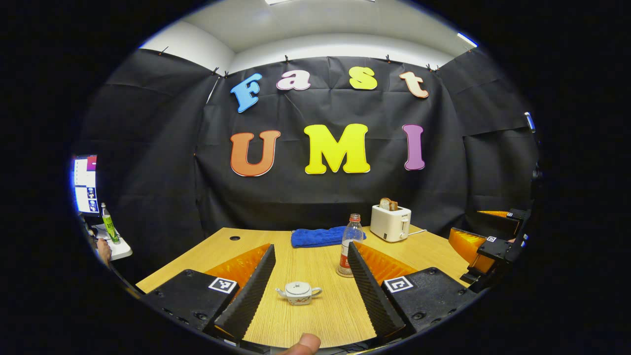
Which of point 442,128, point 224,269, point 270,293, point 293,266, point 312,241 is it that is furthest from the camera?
point 442,128

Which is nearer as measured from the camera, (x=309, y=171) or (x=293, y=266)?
(x=293, y=266)

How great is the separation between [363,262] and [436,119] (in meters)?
1.121

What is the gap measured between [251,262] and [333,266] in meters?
0.436

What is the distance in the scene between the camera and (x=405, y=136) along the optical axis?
0.752 metres

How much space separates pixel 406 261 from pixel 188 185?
1.147 m

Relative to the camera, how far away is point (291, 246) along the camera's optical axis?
60.7 centimetres

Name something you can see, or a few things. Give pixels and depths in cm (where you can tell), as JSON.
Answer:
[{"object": "white toaster", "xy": [390, 222], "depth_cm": 56.8}, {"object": "round clear coaster", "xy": [345, 272]}, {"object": "blue cloth", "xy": [320, 236], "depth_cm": 65.0}, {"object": "monitor", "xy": [84, 183]}, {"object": "green bottle", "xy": [109, 224]}, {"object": "small white teapot", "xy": [298, 292], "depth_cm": 23.4}]

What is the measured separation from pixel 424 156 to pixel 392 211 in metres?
0.444

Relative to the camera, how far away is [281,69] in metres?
0.888

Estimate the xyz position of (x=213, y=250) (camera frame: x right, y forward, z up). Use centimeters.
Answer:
(-40.7, 49.1, -32.2)

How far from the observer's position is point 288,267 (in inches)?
17.53

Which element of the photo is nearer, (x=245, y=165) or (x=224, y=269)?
(x=224, y=269)

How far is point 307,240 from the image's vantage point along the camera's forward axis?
622 millimetres

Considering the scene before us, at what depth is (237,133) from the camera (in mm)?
846

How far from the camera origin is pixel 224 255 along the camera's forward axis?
47.1 cm

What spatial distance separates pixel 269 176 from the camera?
79.9 cm

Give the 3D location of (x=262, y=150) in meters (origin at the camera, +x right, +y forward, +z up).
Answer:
(-0.279, 0.824, 0.189)
